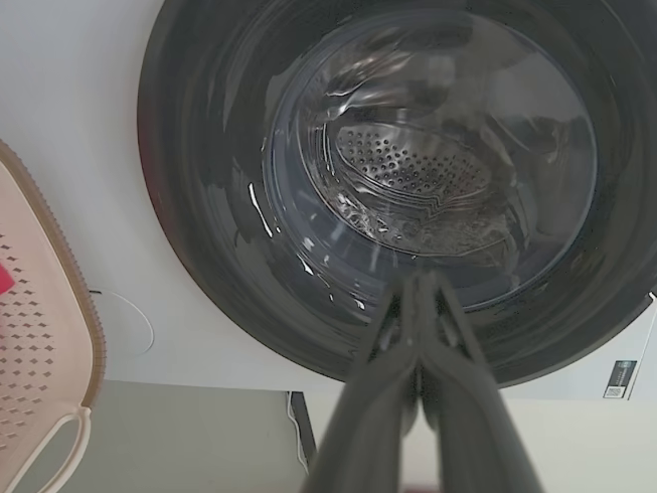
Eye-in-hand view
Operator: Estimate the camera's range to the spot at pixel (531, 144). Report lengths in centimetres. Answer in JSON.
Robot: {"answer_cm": 41.1}
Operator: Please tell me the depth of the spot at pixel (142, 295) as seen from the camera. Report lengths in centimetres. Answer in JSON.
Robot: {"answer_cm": 60.4}
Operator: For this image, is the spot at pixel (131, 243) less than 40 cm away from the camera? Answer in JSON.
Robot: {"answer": false}
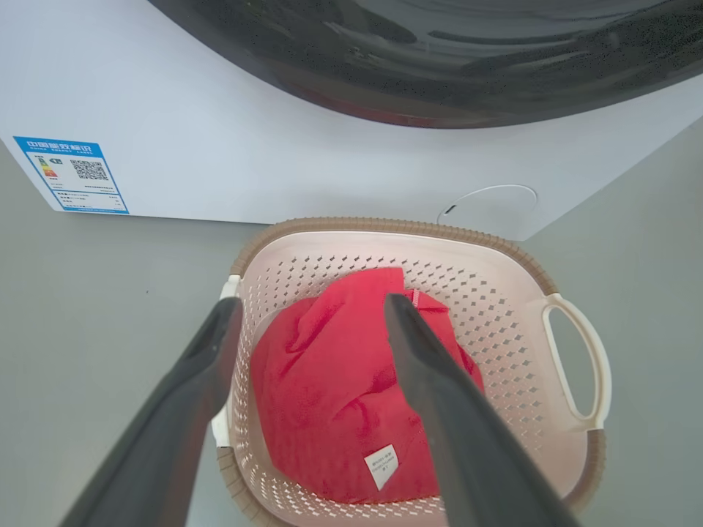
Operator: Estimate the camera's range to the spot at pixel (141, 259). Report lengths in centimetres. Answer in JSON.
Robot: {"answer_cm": 38.1}
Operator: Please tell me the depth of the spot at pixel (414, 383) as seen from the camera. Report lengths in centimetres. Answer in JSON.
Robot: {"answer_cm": 8.0}
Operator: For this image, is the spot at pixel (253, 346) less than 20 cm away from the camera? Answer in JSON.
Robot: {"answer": false}
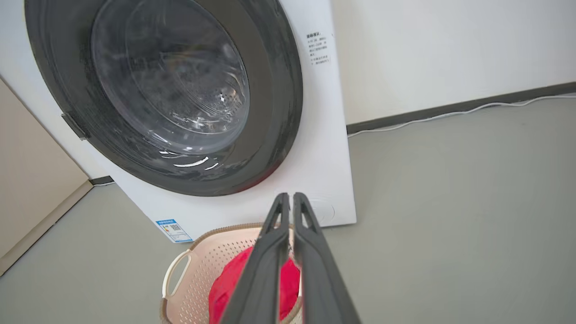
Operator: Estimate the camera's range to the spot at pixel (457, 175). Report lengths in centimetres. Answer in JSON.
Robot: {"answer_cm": 64.6}
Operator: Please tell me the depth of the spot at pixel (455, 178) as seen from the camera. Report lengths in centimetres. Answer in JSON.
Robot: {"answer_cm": 63.8}
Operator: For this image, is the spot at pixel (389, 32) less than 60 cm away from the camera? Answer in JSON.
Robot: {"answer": false}
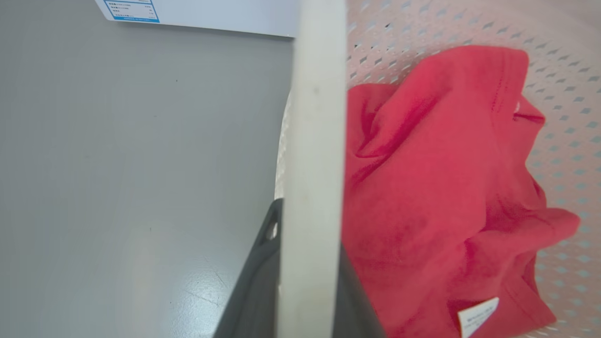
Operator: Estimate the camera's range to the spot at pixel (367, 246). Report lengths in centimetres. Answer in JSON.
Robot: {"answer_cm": 14.4}
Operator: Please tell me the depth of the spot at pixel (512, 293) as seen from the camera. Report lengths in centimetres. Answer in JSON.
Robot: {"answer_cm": 16.8}
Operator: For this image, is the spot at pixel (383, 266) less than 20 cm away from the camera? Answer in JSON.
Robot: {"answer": true}
